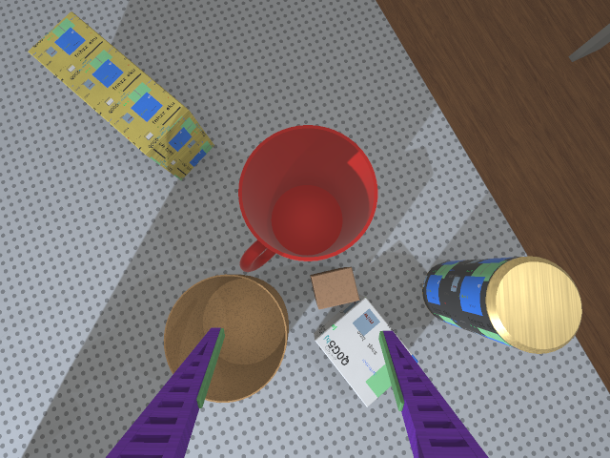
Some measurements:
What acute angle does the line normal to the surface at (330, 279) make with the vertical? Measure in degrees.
0
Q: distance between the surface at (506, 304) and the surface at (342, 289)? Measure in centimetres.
11.8
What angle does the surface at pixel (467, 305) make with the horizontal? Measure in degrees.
90
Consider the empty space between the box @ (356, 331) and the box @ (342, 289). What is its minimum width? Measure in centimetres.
0.8
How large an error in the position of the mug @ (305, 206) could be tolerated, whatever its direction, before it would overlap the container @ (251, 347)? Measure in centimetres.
0.4
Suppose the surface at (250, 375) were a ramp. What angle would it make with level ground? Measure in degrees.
87
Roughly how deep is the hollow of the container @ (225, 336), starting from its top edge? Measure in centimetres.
7.7
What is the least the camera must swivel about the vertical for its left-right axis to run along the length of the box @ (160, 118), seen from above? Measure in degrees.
41
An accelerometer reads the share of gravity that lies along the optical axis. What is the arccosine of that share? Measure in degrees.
8
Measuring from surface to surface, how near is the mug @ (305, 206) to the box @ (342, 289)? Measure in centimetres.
1.2
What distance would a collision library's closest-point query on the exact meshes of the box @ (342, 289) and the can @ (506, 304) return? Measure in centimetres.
7.9
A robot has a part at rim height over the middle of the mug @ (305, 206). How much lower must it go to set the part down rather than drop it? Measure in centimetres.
12.2
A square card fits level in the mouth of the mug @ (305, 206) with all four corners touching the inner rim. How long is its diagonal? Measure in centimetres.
9.4
